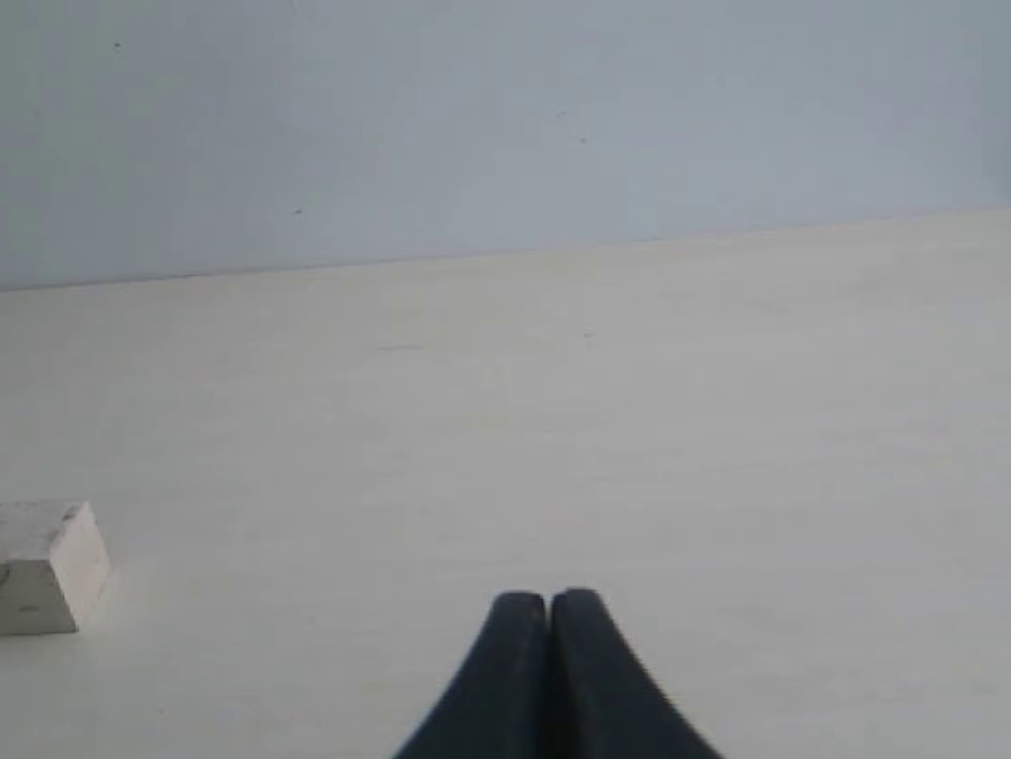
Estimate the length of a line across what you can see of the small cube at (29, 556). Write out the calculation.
Real span ≈ 5.6 cm
Edges: (27, 501), (33, 634)
Apparent span = √((33 − 27)² + (634 − 501)²) = 133 px
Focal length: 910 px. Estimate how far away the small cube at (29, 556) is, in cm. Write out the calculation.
Distance = focal length × real span / apparent span = 910 × 5.6 / 133 = 38.3 cm
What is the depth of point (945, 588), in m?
0.376
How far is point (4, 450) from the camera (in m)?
0.489
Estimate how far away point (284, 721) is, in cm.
33.6
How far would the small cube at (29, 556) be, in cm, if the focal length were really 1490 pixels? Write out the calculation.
Distance = focal length × real span / apparent span = 1490 × 5.6 / 133 = 62.7 cm
